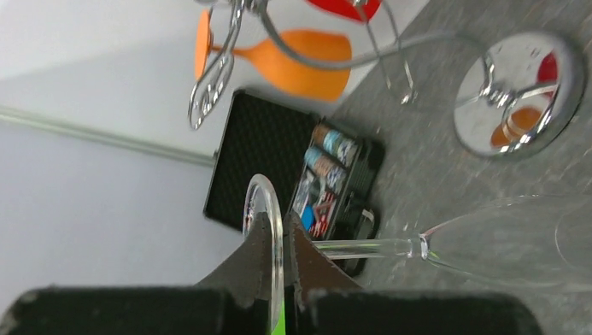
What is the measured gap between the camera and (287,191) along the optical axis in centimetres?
86.5

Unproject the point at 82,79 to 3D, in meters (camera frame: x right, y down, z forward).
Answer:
(-0.493, -0.202, 0.835)

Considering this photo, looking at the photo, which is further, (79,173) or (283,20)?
(79,173)

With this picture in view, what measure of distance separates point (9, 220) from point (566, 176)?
1.04m

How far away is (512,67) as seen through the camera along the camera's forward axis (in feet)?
1.34

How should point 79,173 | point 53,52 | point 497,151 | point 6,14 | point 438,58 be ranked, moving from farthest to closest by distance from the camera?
point 79,173, point 53,52, point 6,14, point 438,58, point 497,151

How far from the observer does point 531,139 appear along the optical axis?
376mm

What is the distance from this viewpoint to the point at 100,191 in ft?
3.09

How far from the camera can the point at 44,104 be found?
0.91 m

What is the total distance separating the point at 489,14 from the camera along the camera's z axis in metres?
0.49

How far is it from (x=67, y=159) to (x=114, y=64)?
32.2 centimetres

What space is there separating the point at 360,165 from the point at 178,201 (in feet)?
1.96

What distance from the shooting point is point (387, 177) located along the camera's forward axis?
61.7cm

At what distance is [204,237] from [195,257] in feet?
0.20

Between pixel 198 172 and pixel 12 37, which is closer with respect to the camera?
pixel 12 37

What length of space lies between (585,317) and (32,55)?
3.276ft

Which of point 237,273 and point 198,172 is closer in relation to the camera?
point 237,273

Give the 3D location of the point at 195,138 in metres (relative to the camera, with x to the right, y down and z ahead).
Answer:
(-0.283, -0.080, 1.027)

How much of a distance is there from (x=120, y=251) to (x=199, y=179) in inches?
11.59

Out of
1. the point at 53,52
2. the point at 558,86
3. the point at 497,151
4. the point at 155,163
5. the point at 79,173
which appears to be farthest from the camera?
the point at 155,163

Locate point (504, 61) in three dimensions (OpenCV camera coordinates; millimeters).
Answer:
(231, -117, 419)

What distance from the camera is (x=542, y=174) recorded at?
1.222 feet

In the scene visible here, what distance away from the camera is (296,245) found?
103 mm
